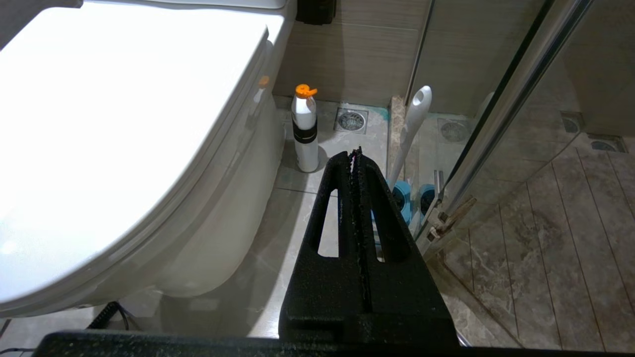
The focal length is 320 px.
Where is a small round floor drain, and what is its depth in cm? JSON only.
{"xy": [351, 119], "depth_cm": 97.3}
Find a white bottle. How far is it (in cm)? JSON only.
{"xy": [303, 105], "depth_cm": 68.8}
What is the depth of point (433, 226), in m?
0.474
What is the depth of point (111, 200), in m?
0.339
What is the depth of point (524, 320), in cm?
63.8
